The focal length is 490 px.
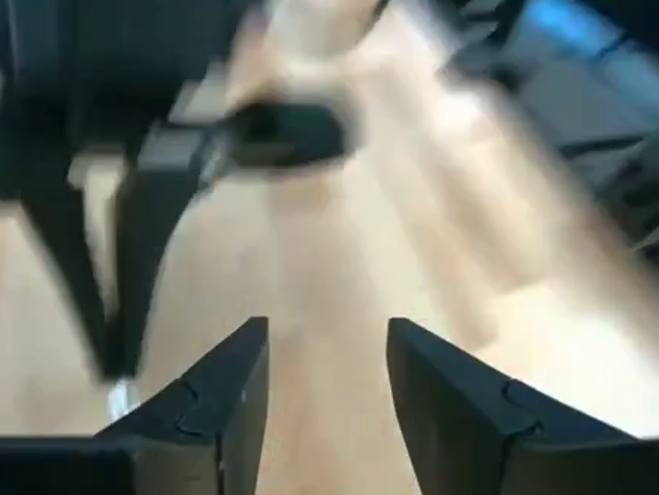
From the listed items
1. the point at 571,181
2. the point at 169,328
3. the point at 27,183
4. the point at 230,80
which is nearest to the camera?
the point at 27,183

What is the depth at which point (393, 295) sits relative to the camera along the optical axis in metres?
0.25

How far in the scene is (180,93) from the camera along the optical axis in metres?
0.14

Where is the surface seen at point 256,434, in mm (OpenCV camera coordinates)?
(-13, 34, 85)

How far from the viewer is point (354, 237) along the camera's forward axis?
10.62 inches

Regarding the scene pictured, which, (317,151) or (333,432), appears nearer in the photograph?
(317,151)

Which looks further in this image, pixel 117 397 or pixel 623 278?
pixel 623 278

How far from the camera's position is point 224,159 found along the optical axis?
16.9 cm

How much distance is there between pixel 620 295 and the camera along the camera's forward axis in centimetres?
26.4

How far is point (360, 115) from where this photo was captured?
34.2 cm

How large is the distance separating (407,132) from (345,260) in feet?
0.40

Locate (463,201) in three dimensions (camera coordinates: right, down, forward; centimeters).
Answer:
(7.9, -2.7, 29.7)

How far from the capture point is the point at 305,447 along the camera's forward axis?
0.640 ft

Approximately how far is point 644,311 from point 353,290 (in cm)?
14.9

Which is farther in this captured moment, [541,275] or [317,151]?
[541,275]

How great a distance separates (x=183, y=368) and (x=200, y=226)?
84 mm

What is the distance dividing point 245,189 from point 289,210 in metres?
0.03

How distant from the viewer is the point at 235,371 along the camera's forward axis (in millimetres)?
76

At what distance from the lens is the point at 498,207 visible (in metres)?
0.30

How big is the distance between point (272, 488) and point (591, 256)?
21.0 centimetres

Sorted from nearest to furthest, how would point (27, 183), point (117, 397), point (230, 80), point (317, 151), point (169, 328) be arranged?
point (27, 183) → point (317, 151) → point (117, 397) → point (169, 328) → point (230, 80)

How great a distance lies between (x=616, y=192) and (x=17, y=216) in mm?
330

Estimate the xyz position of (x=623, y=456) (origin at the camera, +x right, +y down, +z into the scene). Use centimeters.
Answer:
(2.6, 1.8, 4.4)
